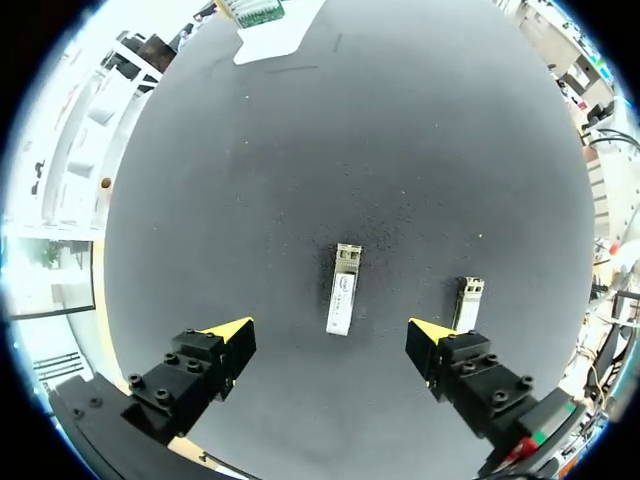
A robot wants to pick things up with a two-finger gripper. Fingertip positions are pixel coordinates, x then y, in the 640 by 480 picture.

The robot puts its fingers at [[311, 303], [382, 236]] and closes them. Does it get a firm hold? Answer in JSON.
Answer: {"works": false, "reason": "slips"}

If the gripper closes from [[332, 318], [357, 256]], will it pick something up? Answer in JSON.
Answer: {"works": false, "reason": "too_narrow"}

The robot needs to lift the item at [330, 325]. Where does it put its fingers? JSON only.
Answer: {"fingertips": [[316, 286], [372, 294]]}

